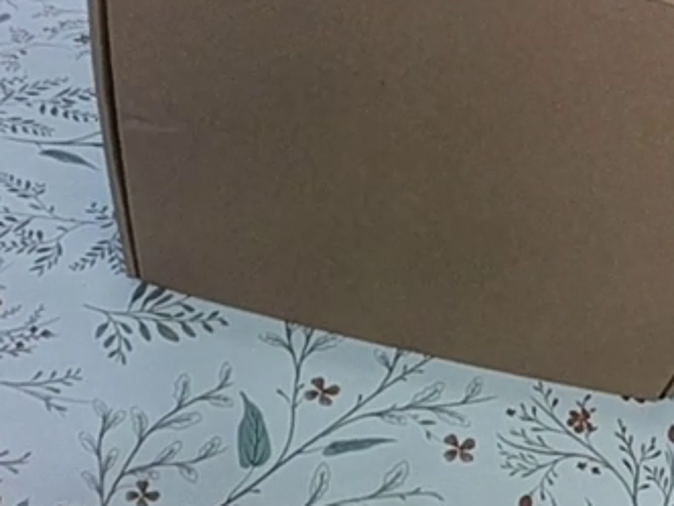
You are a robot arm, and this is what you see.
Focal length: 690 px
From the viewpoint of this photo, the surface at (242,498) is 255 millimeters away.
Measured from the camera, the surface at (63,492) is 249 millimeters away.
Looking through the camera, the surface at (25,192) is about 361 millimeters away.
